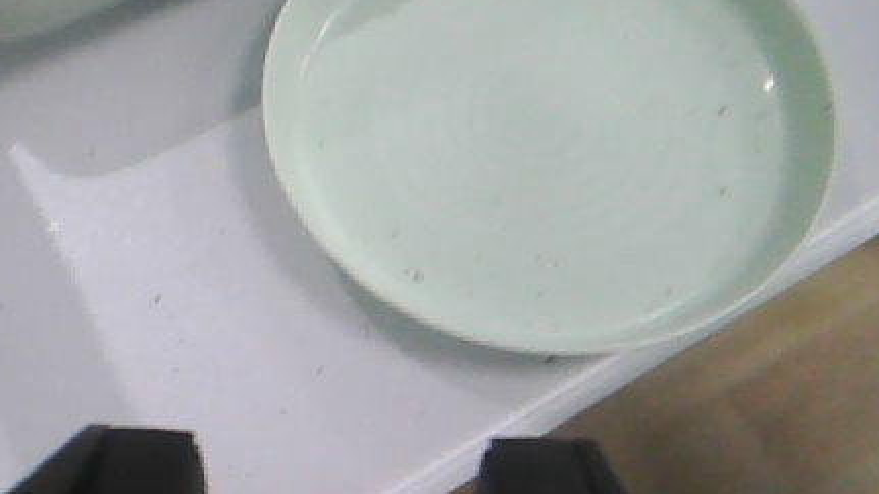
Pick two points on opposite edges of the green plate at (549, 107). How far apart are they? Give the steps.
Real span ≈ 18.3 cm
Opposite edges: (266, 115), (833, 115)
Span in the image = 833 − 266 = 567 px
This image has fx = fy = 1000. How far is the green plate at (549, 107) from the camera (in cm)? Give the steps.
Distance = focal length × real span / span in the image = 1000 × 18.3 / 567 = 32.3 cm
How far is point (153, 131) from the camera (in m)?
0.349
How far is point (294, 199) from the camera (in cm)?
31.4
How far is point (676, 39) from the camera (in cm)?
35.2
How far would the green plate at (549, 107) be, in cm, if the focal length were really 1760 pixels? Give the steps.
Distance = focal length × real span / span in the image = 1760 × 18.3 / 567 = 56.8 cm
